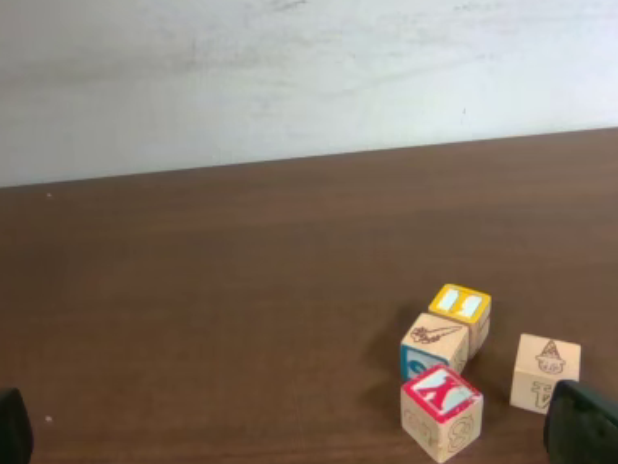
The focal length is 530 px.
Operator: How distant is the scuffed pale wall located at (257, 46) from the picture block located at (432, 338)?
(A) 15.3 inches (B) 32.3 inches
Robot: A
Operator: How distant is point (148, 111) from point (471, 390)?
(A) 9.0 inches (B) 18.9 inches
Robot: B
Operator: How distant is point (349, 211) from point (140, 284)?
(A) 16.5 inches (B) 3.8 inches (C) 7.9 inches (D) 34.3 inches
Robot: C
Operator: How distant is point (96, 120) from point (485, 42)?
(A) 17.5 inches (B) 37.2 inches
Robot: A
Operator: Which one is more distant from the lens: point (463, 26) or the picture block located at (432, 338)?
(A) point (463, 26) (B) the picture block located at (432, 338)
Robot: A
